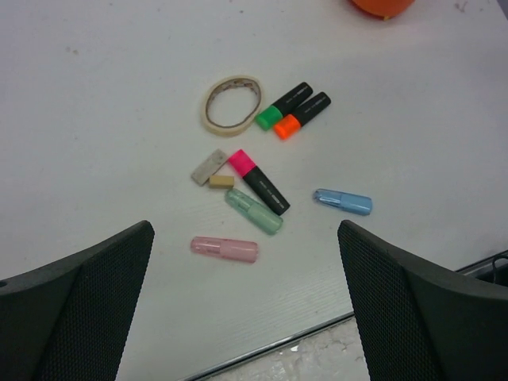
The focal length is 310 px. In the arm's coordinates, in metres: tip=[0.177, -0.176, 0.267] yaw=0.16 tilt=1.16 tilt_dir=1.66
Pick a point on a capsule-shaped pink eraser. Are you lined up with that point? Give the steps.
Capsule-shaped pink eraser: pixel (225, 248)
Going straight down, the gripper lands at: (218, 274)
Error right in the picture ≈ 0.007 m
Error up in the picture ≈ 0.030 m
Picture right, in the arm's axes = (cos(yaw), sin(yaw)) = (cos(0.16), sin(0.16)) = (0.987, 0.159)
Picture up, in the arm's axes = (-sin(yaw), cos(yaw)) = (-0.159, 0.987)
Move = error right · picture right + error up · picture up = 0.007 · (0.987, 0.159) + 0.030 · (-0.159, 0.987) = (0.002, 0.031) m
Goal = tip + move = (0.177, -0.176) + (0.002, 0.031) = (0.179, -0.145) m
Distance to move = √(0.002² + 0.031²) = 0.031 m
Lined up (within 0.02 m)? 0.031 ≥ 0.02, so no
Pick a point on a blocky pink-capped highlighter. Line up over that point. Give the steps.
Blocky pink-capped highlighter: pixel (258, 181)
Going straight down, the gripper lands at: (218, 274)
Error right in the picture ≈ 0.048 m
Error up in the picture ≈ 0.121 m
Picture right, in the arm's axes = (cos(yaw), sin(yaw)) = (cos(0.16), sin(0.16)) = (0.987, 0.159)
Picture up, in the arm's axes = (-sin(yaw), cos(yaw)) = (-0.159, 0.987)
Move = error right · picture right + error up · picture up = 0.048 · (0.987, 0.159) + 0.121 · (-0.159, 0.987) = (0.028, 0.127) m
Goal = tip + move = (0.177, -0.176) + (0.028, 0.127) = (0.205, -0.049) m
Distance to move = √(0.028² + 0.127²) = 0.130 m
Lined up already (within 0.02 m)? 0.130 ≥ 0.02, so no
